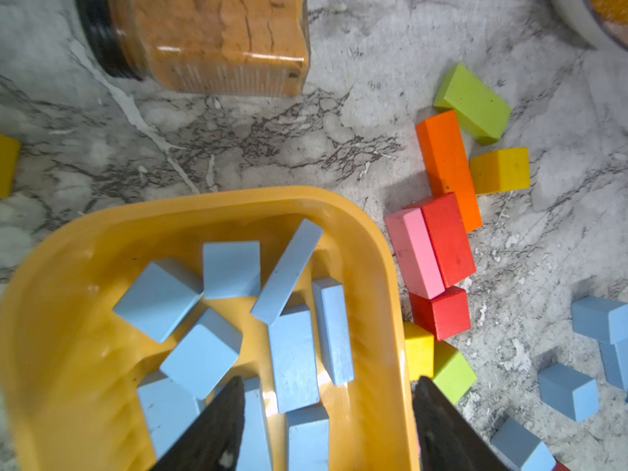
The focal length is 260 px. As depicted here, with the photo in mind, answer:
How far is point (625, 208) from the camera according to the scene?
260 millimetres

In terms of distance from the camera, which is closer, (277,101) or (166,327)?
(166,327)

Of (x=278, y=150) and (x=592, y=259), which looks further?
(x=592, y=259)

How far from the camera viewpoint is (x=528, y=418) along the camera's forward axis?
0.786 feet

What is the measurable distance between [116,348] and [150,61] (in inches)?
5.68

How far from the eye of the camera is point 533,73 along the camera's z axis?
0.23 metres

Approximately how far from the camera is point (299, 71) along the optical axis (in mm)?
146

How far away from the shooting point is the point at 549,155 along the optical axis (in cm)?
23.4

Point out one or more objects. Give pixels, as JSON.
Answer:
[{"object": "yellow tray", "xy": [226, 196]}]

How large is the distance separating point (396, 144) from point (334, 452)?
0.726ft

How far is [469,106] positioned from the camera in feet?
0.64

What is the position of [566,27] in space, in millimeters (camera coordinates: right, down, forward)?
(230, -178, 233)

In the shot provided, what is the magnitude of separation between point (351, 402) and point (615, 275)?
1.004 feet

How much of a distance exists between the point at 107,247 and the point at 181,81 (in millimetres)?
90

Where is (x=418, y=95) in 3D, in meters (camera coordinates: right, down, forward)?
(0.081, -0.101, 0.202)

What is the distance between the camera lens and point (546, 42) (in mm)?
228

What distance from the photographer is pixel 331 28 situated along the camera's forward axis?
185 mm

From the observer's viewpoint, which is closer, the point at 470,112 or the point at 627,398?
the point at 470,112
